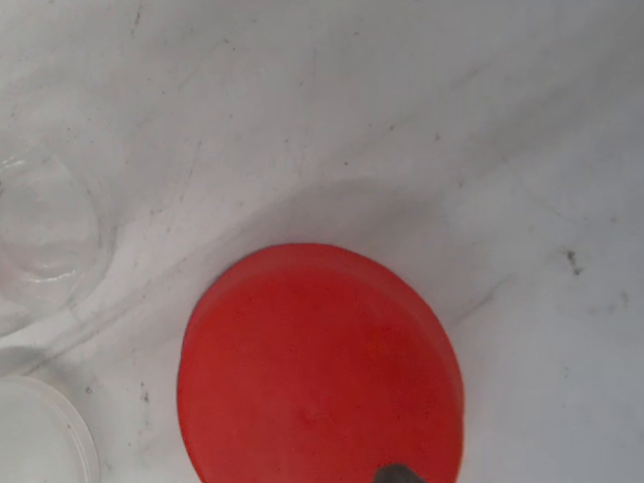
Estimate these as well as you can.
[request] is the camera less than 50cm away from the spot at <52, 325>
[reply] yes
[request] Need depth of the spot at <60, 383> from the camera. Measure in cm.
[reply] 19.3cm
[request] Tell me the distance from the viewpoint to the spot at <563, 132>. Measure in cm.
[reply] 18.9cm
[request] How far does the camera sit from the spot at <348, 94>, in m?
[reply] 0.189m
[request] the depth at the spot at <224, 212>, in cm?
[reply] 19.0cm
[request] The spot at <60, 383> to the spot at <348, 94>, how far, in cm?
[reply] 12.3cm
